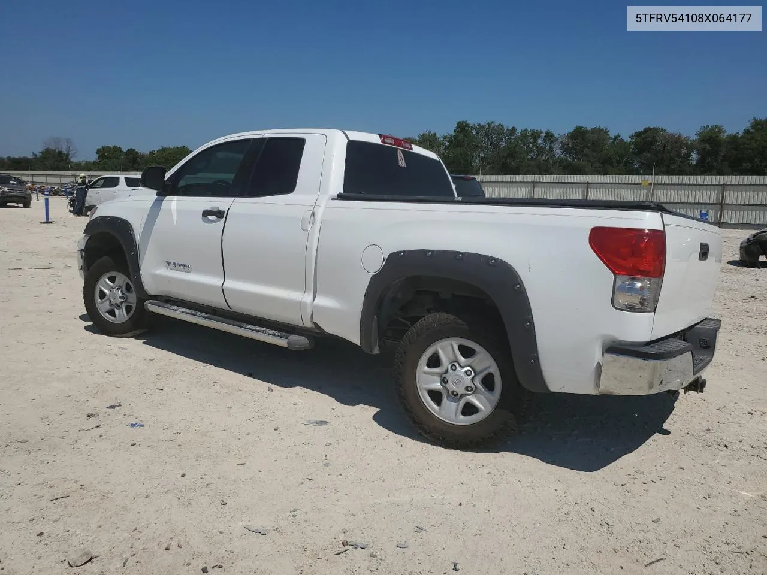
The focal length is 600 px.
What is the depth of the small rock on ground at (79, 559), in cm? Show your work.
Opposite edges: (67, 562), (93, 553)
Real size ≈ 11.7 cm
Apparent size = √((93 − 67)² + (562 − 553)²) = 28 px
Depth = focal length × real size / apparent size = 600 × 11.7 / 28 = 250.7 cm
